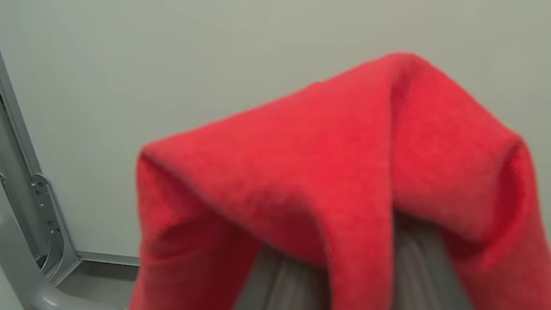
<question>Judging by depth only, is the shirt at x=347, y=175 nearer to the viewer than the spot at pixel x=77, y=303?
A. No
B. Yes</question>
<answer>B</answer>
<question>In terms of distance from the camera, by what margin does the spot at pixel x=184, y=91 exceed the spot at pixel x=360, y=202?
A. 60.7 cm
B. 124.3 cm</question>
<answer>A</answer>
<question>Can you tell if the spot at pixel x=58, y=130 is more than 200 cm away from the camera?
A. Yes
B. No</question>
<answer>B</answer>
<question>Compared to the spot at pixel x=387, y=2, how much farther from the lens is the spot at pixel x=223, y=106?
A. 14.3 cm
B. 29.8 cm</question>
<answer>A</answer>
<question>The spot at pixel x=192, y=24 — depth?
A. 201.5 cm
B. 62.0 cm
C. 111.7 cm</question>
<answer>B</answer>
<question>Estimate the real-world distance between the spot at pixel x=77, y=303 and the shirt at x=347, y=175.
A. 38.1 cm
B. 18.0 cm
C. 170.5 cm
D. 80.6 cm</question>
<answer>D</answer>
